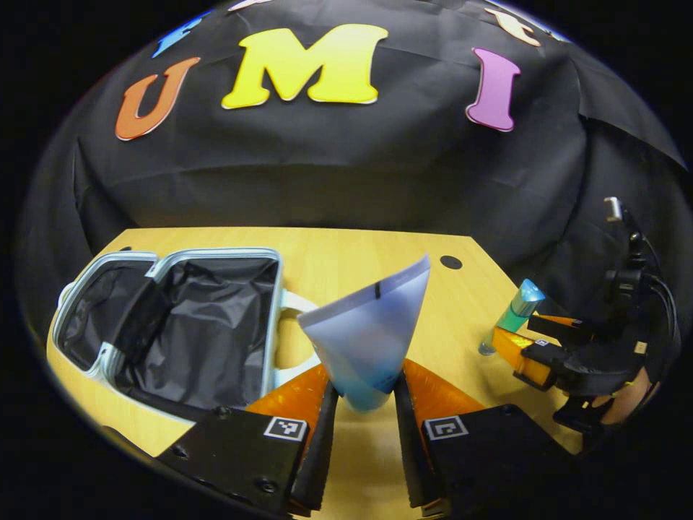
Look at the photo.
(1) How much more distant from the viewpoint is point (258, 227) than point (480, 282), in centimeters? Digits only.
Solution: 13.1
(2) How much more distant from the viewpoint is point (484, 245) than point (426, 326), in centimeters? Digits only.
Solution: 25.0
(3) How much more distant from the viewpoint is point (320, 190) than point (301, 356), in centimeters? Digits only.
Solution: 21.9
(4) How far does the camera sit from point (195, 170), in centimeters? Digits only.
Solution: 43.3
